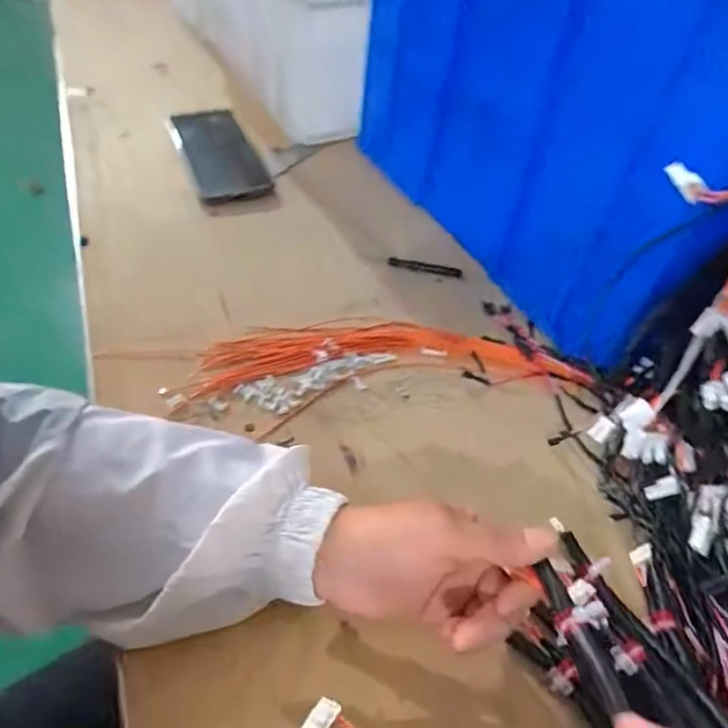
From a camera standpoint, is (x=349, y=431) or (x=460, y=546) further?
(x=349, y=431)

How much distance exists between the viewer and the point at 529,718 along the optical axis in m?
0.306

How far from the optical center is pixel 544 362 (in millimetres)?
470

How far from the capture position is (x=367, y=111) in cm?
61.1

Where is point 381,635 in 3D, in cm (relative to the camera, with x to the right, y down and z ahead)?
(1.0, 15.5, 33.2)

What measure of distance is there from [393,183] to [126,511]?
16.88 inches

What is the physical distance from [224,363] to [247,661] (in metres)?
0.210

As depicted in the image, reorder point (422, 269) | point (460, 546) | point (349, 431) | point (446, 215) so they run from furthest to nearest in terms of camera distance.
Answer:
point (446, 215) → point (422, 269) → point (349, 431) → point (460, 546)

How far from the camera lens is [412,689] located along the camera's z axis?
317mm

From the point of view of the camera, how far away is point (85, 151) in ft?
2.115

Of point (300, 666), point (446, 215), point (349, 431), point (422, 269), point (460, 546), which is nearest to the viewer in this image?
point (460, 546)

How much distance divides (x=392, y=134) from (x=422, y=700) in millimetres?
496

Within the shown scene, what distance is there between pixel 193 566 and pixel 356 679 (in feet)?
0.368

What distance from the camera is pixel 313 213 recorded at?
57.6 centimetres

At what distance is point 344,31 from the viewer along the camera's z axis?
64.2 centimetres

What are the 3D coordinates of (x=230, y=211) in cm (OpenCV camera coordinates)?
(-13.0, -14.8, 56.5)

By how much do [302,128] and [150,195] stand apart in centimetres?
50.0

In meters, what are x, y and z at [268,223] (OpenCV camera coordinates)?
(-0.092, -0.135, 0.558)

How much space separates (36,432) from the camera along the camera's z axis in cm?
31.2

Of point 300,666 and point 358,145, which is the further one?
point 358,145

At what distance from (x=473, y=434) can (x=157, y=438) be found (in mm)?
222

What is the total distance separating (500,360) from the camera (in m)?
0.472

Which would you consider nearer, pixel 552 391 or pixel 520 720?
pixel 520 720
